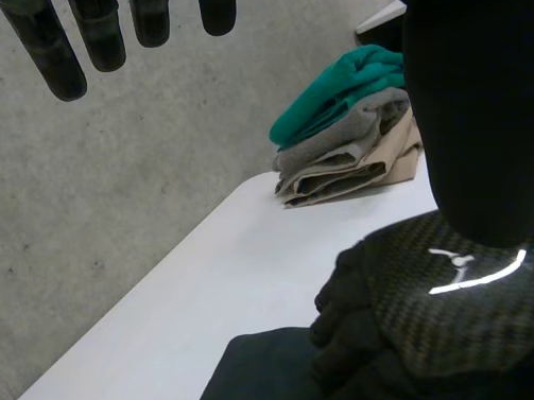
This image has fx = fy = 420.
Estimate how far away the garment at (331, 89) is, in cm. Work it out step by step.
True size ≈ 7.0 cm
Opposite edges: (322, 72), (344, 113)
Size in pixels = √((344 − 322)² + (113 − 72)²) = 47 px
Distance from the camera = focal length × true size / size in pixels = 420 × 7.0 / 47 = 62.6 cm
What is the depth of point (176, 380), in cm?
43.4
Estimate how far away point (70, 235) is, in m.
0.678
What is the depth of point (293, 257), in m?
0.550
